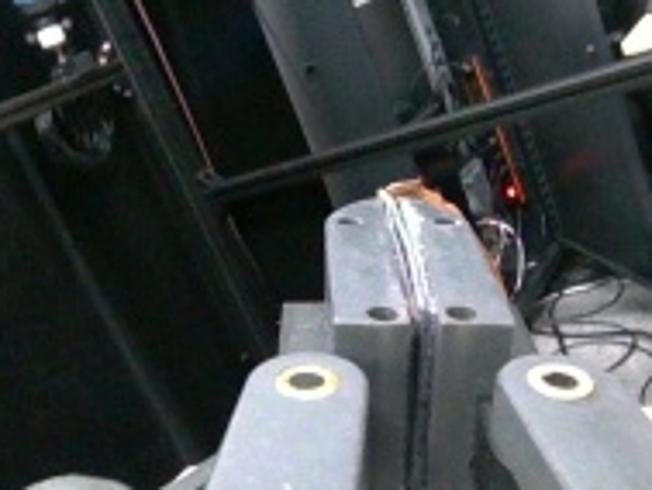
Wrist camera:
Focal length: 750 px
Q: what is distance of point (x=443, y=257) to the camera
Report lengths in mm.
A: 94 mm
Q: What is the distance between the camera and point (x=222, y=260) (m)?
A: 1.587 m
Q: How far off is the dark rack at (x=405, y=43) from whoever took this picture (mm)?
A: 2054 mm
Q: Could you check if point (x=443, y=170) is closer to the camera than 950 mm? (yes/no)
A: No
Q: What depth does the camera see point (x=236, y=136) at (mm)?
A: 1539 mm
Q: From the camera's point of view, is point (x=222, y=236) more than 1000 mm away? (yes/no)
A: Yes
